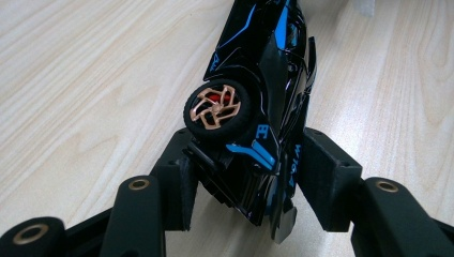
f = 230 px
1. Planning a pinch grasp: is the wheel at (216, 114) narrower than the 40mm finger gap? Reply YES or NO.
YES
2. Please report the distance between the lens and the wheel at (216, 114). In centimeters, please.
Depth: 6.9cm.
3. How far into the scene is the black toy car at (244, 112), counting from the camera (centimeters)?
6.7cm or so.
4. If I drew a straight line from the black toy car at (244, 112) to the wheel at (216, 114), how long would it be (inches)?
Around 0.3in.
